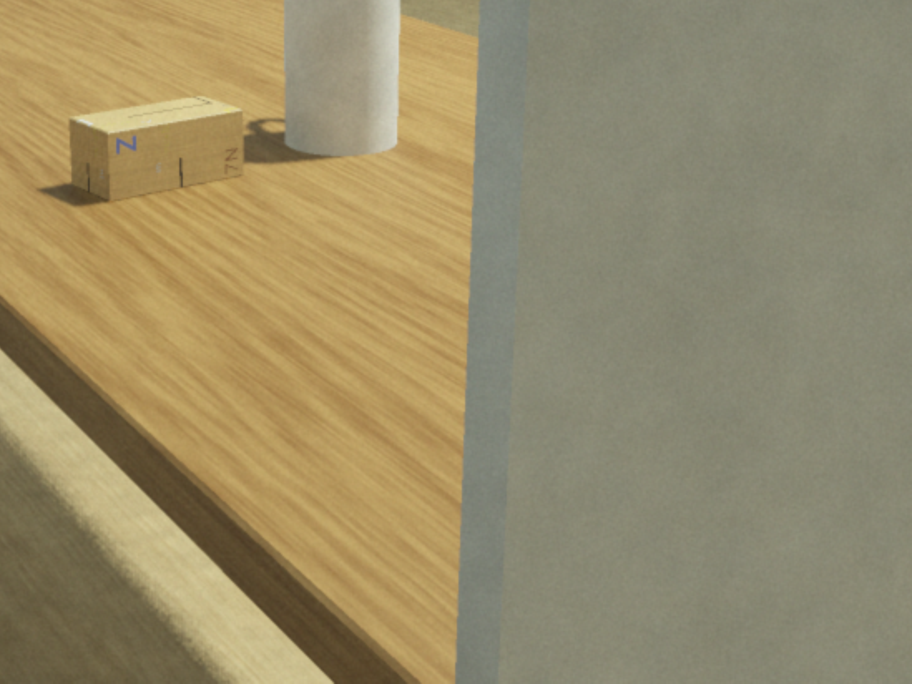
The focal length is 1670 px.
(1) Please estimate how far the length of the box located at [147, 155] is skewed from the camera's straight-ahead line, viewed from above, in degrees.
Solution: 47 deg
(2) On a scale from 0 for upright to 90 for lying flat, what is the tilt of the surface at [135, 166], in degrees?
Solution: 0 deg
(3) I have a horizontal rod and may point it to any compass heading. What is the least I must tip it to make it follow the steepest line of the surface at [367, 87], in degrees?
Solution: 90 deg
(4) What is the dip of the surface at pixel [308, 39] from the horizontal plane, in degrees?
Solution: 90 deg
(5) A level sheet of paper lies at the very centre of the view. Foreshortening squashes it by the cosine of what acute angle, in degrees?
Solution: 69 deg
